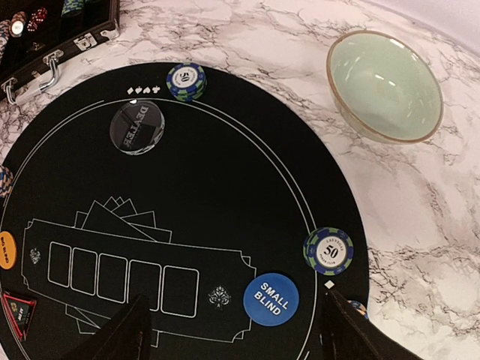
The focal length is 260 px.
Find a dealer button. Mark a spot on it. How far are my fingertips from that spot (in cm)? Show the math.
Where the fingertips would meet: pixel (236, 309), depth ~ 9.4 cm
Dealer button: pixel (136, 127), depth ~ 25.0 cm
Forward = object depth - fingertip depth = 25.0 - 9.4 = 15.6 cm
Right of the fingertips ~ -10.0 cm
Down from the fingertips ~ -10.4 cm
Total distance = sqrt(forward**2 + right**2 + down**2) = sqrt(15.6**2 + (-10.0)**2 + (-10.4)**2) = 21.2 cm
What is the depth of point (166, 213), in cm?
23.4
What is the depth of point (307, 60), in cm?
26.8
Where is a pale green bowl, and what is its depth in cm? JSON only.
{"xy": [384, 83], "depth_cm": 22.0}
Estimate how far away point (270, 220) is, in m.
0.226
